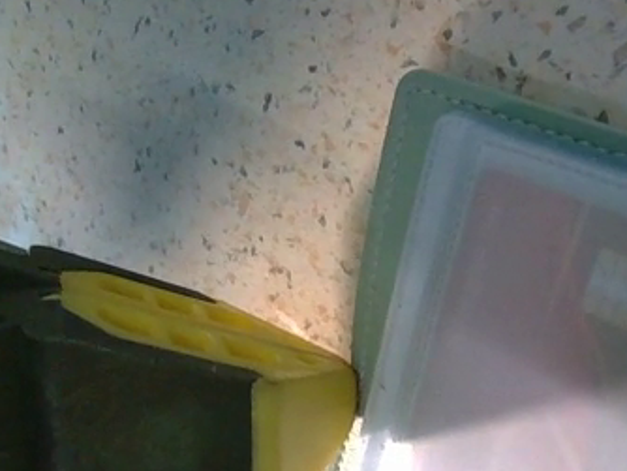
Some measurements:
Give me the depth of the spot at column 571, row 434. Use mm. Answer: 114 millimeters
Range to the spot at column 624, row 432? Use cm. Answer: 10.8 centimeters
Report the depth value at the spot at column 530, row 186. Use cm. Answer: 11.3 centimeters
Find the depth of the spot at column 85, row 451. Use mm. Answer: 114 millimeters
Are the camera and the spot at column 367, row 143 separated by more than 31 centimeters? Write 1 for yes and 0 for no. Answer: 0
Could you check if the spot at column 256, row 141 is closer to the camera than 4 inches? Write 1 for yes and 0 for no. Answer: 0
